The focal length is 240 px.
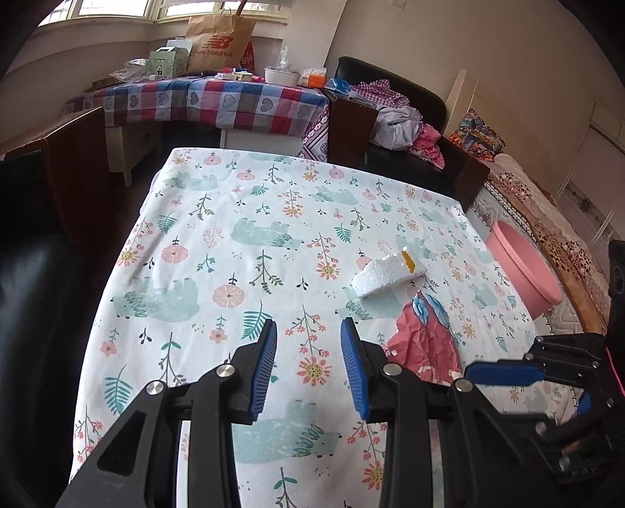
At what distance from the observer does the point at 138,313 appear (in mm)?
134

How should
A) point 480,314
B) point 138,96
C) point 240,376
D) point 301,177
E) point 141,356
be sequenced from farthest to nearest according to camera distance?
point 138,96
point 301,177
point 480,314
point 141,356
point 240,376

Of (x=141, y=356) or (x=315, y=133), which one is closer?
(x=141, y=356)

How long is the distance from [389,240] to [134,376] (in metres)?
0.285

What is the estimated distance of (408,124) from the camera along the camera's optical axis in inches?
39.13

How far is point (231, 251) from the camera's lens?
20.1 centimetres

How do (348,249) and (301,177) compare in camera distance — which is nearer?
(348,249)

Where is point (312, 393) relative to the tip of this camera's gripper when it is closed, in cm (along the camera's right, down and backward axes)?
(0.1, 4.7, -0.7)

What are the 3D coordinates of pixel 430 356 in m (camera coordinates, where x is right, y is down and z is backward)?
(0.081, 0.062, -0.141)

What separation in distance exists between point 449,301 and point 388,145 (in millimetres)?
990

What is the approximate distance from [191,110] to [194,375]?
1.022 metres

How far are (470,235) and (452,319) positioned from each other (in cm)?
23.5

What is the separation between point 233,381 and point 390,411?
0.055m

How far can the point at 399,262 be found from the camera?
22.6 cm

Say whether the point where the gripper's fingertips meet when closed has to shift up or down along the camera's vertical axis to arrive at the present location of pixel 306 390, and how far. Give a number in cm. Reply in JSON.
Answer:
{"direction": "down", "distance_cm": 4.5}

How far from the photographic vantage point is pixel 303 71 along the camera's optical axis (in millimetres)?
1029

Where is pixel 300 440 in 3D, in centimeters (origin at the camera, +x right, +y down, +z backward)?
(-0.6, 10.2, -11.4)

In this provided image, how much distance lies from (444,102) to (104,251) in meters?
2.227

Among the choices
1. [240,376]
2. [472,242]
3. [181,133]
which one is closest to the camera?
[240,376]

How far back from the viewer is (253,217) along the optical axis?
0.240 metres

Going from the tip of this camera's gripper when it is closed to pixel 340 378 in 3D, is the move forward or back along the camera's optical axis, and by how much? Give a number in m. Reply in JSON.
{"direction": "forward", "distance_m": 0.019}

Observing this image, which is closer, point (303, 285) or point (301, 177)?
point (303, 285)

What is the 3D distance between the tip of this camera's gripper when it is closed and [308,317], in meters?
0.048

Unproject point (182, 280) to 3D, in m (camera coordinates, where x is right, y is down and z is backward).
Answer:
(-0.099, 0.011, -0.166)

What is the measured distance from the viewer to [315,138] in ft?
2.878

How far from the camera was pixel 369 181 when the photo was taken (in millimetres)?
363

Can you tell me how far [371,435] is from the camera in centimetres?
12.3
